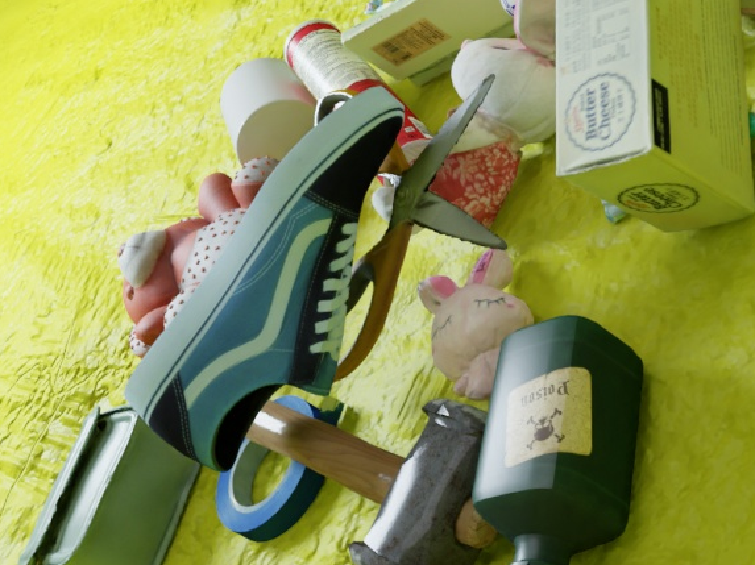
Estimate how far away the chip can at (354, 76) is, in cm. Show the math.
Edges: (293, 29), (414, 160)
Physical size across the line of sight ~ 13.5 cm
Size in pixels = sqrt((414 - 293)**2 + (160 - 29)**2) = 178 px
Focal length ~ 1210 px
Distance = focal length * physical size / size in pixels = 1210 * 13.5 / 178 = 91.8 cm
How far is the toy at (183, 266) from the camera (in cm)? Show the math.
Edges: (275, 159), (131, 347)
Physical size across the line of sight ~ 18.4 cm
Size in pixels = sqrt((275 - 131)**2 + (347 - 159)**2) = 237 px
Distance = focal length * physical size / size in pixels = 1210 * 18.4 / 237 = 93.9 cm
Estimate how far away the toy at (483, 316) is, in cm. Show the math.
Edges: (440, 275), (486, 399)
Physical size across the line of sight ~ 7.6 cm
Size in pixels = sqrt((486 - 440)**2 + (399 - 275)**2) = 132 px
Distance = focal length * physical size / size in pixels = 1210 * 7.6 / 132 = 69.7 cm
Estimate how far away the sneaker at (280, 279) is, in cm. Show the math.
Edges: (396, 99), (163, 439)
Physical size across the line of sight ~ 24.1 cm
Size in pixels = sqrt((396 - 163)**2 + (439 - 99)**2) = 412 px
Distance = focal length * physical size / size in pixels = 1210 * 24.1 / 412 = 70.8 cm
